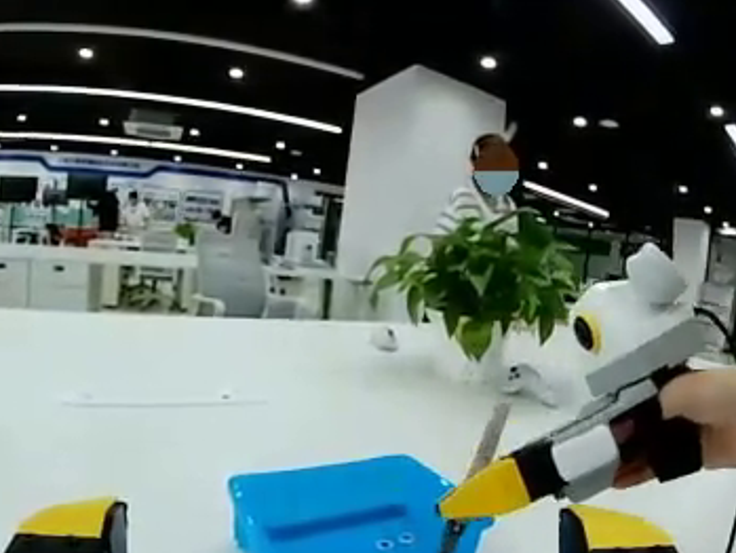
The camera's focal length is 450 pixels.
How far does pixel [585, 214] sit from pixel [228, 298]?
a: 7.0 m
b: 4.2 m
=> b
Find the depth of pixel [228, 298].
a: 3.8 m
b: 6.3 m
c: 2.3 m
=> c
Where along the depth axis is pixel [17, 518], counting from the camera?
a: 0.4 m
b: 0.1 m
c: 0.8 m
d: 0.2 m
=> d
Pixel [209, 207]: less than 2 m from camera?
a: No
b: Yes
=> a
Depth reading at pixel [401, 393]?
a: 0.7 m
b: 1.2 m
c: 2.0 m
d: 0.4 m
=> a
